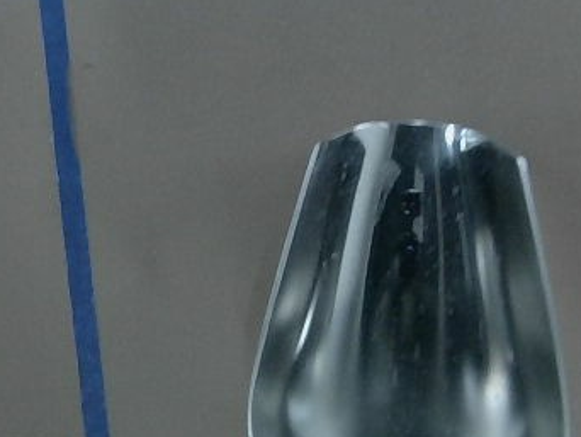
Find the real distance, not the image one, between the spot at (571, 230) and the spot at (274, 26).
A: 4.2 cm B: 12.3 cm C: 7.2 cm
B: 12.3 cm
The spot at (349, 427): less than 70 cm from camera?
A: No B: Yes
B: Yes
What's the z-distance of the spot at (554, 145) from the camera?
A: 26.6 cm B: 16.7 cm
A: 26.6 cm
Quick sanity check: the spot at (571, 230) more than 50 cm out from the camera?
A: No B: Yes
A: No
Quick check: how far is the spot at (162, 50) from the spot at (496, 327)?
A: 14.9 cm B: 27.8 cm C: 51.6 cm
A: 14.9 cm
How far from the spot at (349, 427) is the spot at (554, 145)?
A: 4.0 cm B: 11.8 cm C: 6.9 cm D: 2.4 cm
B: 11.8 cm
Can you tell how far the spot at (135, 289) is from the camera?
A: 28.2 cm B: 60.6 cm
A: 28.2 cm
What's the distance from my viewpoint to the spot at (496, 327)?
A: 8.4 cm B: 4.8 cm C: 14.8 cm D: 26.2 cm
D: 26.2 cm
